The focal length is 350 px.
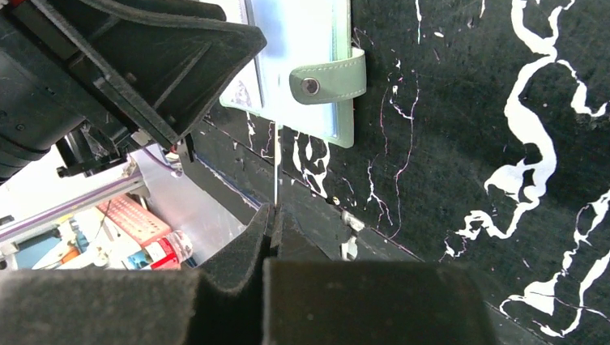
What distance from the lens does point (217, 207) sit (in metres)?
0.48

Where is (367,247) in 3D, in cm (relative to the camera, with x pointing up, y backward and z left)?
(-5.5, -26.2, -4.6)

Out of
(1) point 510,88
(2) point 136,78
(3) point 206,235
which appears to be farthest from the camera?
(3) point 206,235

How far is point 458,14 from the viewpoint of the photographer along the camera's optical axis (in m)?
0.15

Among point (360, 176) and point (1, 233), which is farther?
point (1, 233)

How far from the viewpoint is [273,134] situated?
29.5 centimetres

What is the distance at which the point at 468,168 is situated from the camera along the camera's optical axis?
173mm

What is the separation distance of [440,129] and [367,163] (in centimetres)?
5.8

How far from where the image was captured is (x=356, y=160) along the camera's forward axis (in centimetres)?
23.2

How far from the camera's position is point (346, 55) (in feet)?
0.64

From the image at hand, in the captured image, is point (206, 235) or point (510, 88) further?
point (206, 235)

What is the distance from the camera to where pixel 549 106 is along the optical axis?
0.447ft

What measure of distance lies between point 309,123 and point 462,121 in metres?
0.11

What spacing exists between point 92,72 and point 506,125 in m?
0.19

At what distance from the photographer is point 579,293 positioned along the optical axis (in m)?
0.16

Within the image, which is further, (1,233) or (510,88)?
(1,233)

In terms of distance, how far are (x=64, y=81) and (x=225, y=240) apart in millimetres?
402

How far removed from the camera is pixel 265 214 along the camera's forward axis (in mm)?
123

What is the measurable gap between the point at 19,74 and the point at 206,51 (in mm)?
85

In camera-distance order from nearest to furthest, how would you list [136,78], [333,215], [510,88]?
[510,88], [136,78], [333,215]

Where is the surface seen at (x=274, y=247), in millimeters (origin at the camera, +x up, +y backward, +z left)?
(-20, -93, 8)

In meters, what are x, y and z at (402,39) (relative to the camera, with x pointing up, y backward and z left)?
(0.065, -0.171, -0.047)

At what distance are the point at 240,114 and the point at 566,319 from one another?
0.891ft
